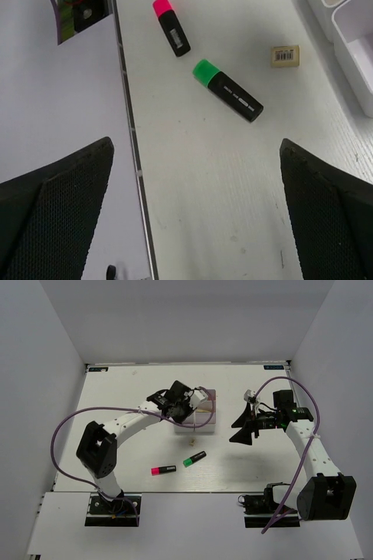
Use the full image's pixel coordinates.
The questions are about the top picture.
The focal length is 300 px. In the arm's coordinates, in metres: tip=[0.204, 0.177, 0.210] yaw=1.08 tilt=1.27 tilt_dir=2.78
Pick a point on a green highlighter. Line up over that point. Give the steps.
Green highlighter: pixel (227, 89)
Where the gripper would land: (272, 188)
Error right in the picture ≈ -0.043 m
Error up in the picture ≈ 0.116 m
Picture right, in the arm's axes = (cos(yaw), sin(yaw)) = (cos(1.08), sin(1.08)) = (0.471, 0.882)
Picture up, in the arm's axes = (-sin(yaw), cos(yaw)) = (-0.882, 0.471)
Move = error right * picture right + error up * picture up = -0.043 * (0.471, 0.882) + 0.116 * (-0.882, 0.471) = (-0.123, 0.017) m
Goal = tip + move = (0.204, 0.177) + (-0.123, 0.017) = (0.081, 0.194) m
Distance to move = sqrt((-0.123)^2 + 0.017^2) = 0.124 m
Lined up before the move (within 0.02 m)? 0.124 >= 0.02, so no
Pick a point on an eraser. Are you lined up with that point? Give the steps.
Eraser: pixel (285, 56)
Where the gripper would land: (272, 188)
Error right in the picture ≈ 0.028 m
Error up in the picture ≈ 0.147 m
Picture right, in the arm's axes = (cos(yaw), sin(yaw)) = (cos(1.08), sin(1.08)) = (0.471, 0.882)
Picture up, in the arm's axes = (-sin(yaw), cos(yaw)) = (-0.882, 0.471)
Move = error right * picture right + error up * picture up = 0.028 * (0.471, 0.882) + 0.147 * (-0.882, 0.471) = (-0.116, 0.094) m
Goal = tip + move = (0.204, 0.177) + (-0.116, 0.094) = (0.088, 0.271) m
Distance to move = sqrt((-0.116)^2 + 0.094^2) = 0.149 m
Lined up (within 0.02 m)? 0.149 >= 0.02, so no
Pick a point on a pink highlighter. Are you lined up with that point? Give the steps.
Pink highlighter: pixel (172, 27)
Where the gripper would land: (272, 188)
Error right in the picture ≈ -0.124 m
Error up in the picture ≈ 0.226 m
Picture right, in the arm's axes = (cos(yaw), sin(yaw)) = (cos(1.08), sin(1.08)) = (0.471, 0.882)
Picture up, in the arm's axes = (-sin(yaw), cos(yaw)) = (-0.882, 0.471)
Move = error right * picture right + error up * picture up = -0.124 * (0.471, 0.882) + 0.226 * (-0.882, 0.471) = (-0.258, -0.003) m
Goal = tip + move = (0.204, 0.177) + (-0.258, -0.003) = (-0.054, 0.174) m
Distance to move = sqrt((-0.258)^2 + (-0.003)^2) = 0.258 m
Lined up (within 0.02 m)? 0.258 >= 0.02, so no
